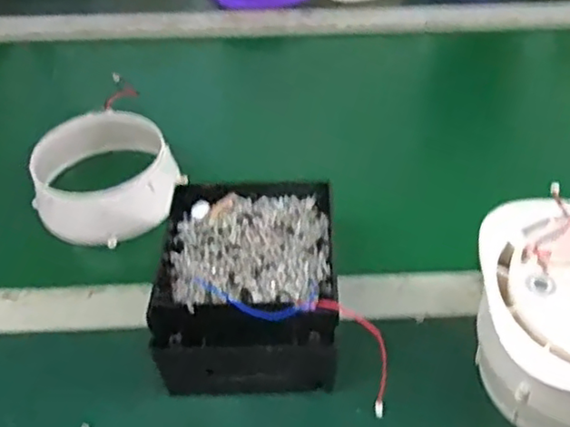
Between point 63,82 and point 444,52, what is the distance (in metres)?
0.646

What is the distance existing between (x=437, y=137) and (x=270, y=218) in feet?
2.612

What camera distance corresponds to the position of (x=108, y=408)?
420 millimetres

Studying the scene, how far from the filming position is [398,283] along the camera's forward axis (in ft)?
1.569

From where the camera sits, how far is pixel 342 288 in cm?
46.5

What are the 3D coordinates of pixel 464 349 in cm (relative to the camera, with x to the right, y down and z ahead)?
(13.1, 9.9, 44.1)

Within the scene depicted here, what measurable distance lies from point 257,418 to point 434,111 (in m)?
0.866

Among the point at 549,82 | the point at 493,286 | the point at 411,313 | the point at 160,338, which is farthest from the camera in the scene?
the point at 549,82

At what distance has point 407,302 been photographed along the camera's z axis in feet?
1.521

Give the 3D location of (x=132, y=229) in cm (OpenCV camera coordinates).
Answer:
(-13.1, 1.4, 54.0)

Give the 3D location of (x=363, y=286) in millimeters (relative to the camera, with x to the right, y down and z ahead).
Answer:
(61, 56, 473)

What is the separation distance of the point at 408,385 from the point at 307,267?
4.25 inches

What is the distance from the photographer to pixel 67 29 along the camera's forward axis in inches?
31.83

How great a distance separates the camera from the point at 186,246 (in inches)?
17.32

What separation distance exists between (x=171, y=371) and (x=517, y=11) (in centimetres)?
63.6

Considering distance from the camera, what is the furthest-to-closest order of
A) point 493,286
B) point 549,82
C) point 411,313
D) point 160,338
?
point 549,82, point 411,313, point 160,338, point 493,286

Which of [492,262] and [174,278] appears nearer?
[492,262]

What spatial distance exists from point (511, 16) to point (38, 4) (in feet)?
2.200

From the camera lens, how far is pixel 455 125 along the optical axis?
3.774 ft

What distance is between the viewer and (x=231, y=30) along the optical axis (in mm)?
788

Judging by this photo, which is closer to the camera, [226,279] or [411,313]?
[226,279]

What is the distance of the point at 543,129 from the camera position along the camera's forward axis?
44.05 inches

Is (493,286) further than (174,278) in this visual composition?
No
